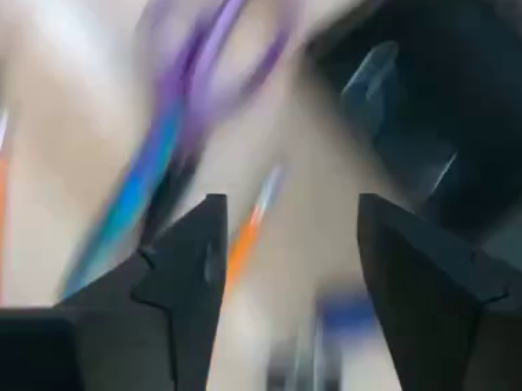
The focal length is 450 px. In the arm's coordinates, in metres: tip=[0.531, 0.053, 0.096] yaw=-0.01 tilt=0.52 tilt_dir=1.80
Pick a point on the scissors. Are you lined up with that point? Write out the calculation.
Scissors: at (213, 28)
Going straight down, the gripper lands at: (311, 215)
Gap right in the image ≈ -0.045 m
Gap up in the image ≈ 0.091 m
Image right, in the arm's axes = (cos(yaw), sin(yaw)) = (cos(-0.01), sin(-0.01)) = (1.000, -0.010)
Image up, in the arm's axes = (-sin(yaw), cos(yaw)) = (0.010, 1.000)
Move = gap right × image right + gap up × image up = -0.045 × (1.000, -0.010) + 0.091 × (0.010, 1.000) = (-0.044, 0.091) m
New position = tip + move = (0.531, 0.053) + (-0.044, 0.091) = (0.487, 0.144) m
Distance to move = √((-0.044)² + 0.091²) = 0.101 m
Lined up (within 0.02 m)? 0.101 ≥ 0.02, so no
